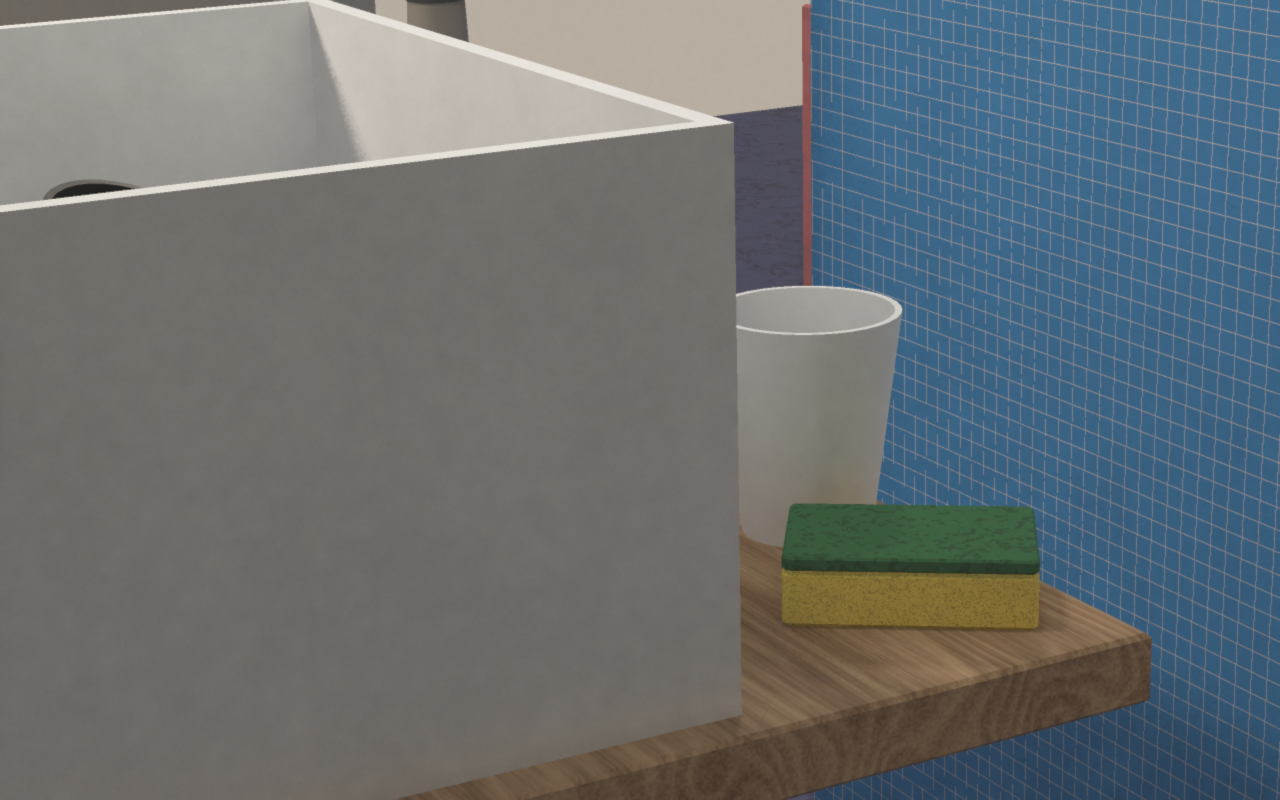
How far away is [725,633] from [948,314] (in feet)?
2.710

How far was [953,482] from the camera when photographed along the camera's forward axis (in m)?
1.718

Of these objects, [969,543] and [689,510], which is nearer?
[689,510]

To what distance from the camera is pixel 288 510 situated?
804 millimetres

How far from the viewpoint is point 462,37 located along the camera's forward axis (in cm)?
121.3

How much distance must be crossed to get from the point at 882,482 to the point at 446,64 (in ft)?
2.721

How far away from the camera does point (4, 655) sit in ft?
2.528

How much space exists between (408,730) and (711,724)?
4.71 inches

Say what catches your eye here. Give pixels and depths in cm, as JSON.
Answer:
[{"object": "cup", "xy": [811, 399], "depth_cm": 104.6}]

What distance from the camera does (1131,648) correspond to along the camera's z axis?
38.24 inches

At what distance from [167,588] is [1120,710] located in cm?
93.3

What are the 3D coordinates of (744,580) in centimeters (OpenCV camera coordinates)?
(4.4, 7.6, 104.1)

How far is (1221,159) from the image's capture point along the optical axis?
4.665ft

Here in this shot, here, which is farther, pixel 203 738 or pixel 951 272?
pixel 951 272

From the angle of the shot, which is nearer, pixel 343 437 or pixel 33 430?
pixel 33 430

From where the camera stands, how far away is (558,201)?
0.822 m

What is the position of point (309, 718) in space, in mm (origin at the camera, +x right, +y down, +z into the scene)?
(-110, 106, 826)

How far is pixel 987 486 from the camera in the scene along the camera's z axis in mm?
1682
